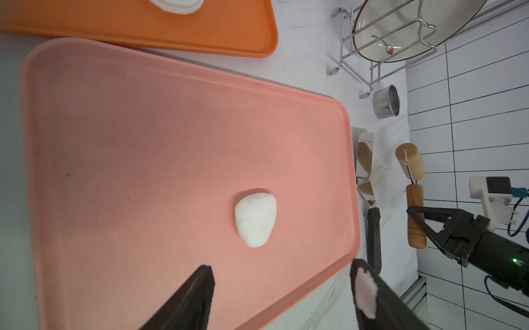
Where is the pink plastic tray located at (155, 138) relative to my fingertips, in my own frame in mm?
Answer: 105 mm to the left, then 31 mm up, then 101 mm forward
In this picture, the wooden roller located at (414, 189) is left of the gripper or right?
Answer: right
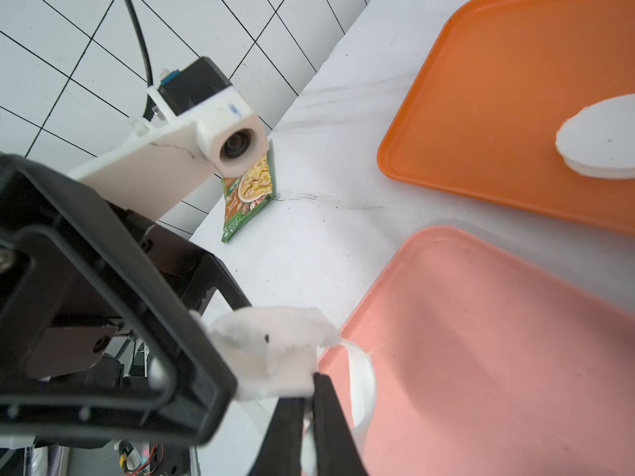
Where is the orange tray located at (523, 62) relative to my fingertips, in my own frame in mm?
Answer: 211 mm to the right, then 117 mm up, then 253 mm forward
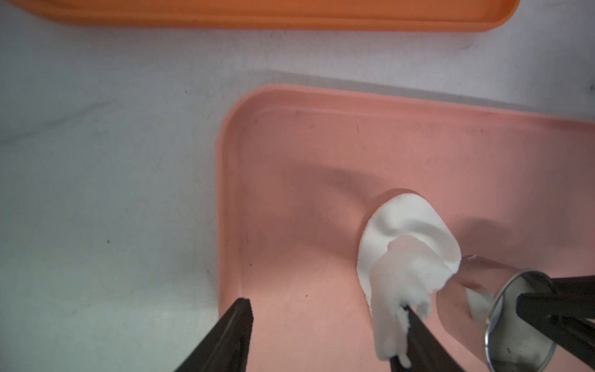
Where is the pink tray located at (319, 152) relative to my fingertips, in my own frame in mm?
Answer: 9 mm to the right, then 48 mm up, then 59 mm forward
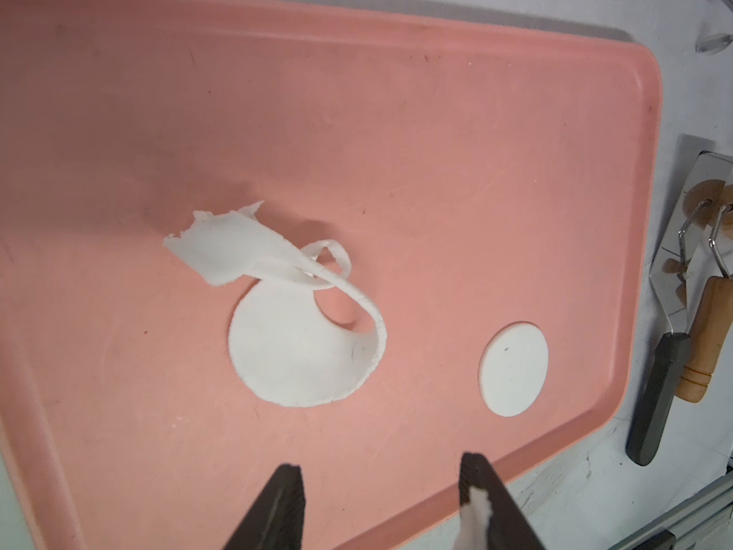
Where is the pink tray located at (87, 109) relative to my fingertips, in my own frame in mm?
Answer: 96 mm to the left, then 75 mm up, then 78 mm forward
